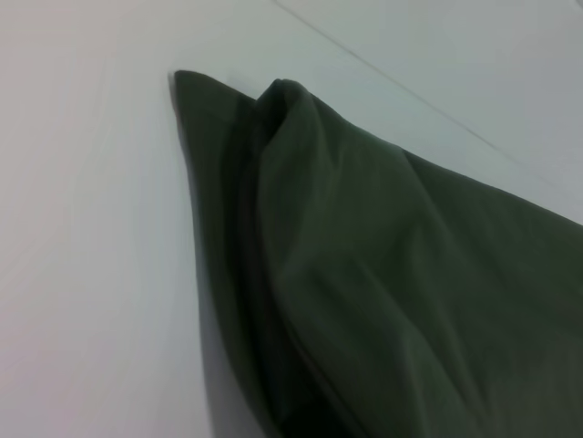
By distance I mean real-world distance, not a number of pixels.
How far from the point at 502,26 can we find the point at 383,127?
0.38 m

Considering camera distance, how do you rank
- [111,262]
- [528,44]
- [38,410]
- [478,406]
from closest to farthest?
[38,410]
[111,262]
[478,406]
[528,44]

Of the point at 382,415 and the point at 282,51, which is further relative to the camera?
the point at 282,51

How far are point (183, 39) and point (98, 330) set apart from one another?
15.6 cm

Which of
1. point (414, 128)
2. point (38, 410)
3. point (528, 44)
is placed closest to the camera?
point (38, 410)

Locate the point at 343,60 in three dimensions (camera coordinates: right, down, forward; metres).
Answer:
(0.039, -0.108, 0.374)

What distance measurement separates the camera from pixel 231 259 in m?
0.24

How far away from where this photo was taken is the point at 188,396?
19.9cm

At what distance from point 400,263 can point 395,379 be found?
0.267ft

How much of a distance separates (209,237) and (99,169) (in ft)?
0.17

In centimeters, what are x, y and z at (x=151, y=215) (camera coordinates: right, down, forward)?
(-5.3, -0.3, 22.0)

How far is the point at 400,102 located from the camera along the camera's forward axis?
40.2cm

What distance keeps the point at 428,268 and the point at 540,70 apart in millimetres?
467

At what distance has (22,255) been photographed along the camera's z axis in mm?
181

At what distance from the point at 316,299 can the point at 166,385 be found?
0.08m

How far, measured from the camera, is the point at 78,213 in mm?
200

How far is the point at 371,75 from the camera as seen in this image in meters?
0.39

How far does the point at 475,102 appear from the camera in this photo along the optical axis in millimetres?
498

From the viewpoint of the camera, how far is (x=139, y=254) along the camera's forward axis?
209mm

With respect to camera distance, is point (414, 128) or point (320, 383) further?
point (414, 128)

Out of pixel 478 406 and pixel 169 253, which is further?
pixel 478 406

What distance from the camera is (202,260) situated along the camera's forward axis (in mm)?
228

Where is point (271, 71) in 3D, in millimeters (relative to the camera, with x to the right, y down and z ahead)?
(-8, -85, 315)
